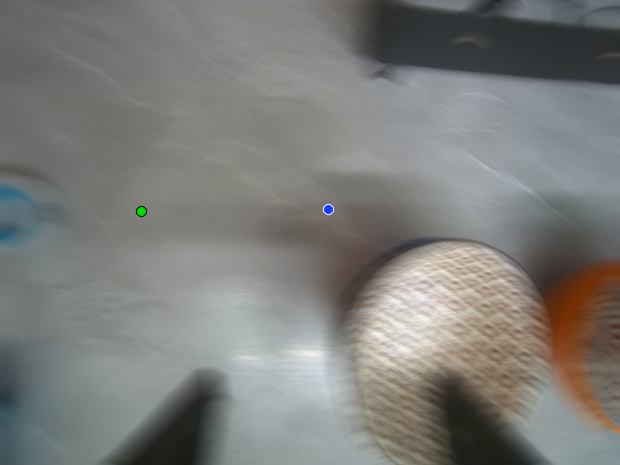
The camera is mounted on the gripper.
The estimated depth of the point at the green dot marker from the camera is 20.2 cm.
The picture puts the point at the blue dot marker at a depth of 20.7 cm.
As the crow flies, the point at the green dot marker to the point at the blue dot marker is 13.3 cm.
